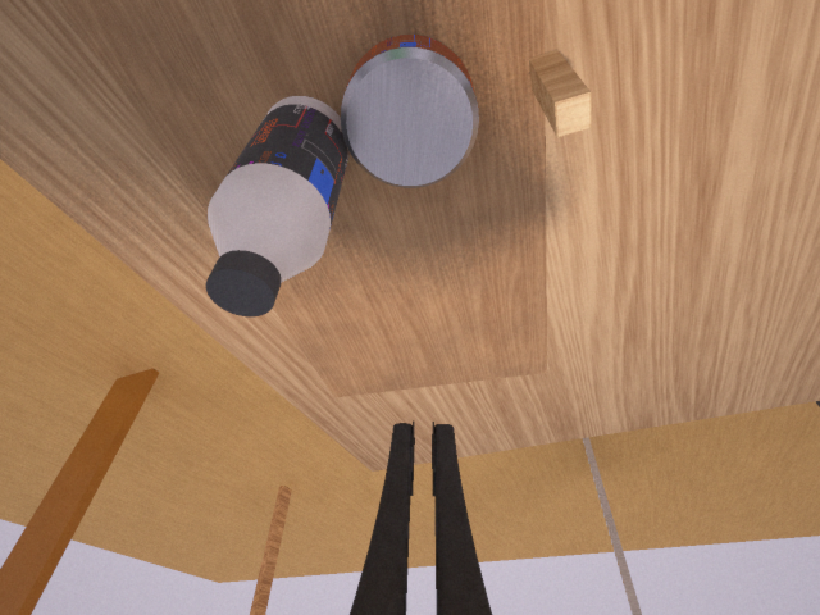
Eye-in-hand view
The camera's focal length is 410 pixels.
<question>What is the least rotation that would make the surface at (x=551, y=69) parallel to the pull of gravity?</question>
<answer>0°</answer>
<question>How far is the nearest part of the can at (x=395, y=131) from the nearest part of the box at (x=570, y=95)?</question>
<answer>3.6 cm</answer>
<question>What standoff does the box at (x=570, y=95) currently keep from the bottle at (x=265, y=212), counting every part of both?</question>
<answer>12.5 cm</answer>
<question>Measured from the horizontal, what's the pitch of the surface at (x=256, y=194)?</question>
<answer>60°</answer>
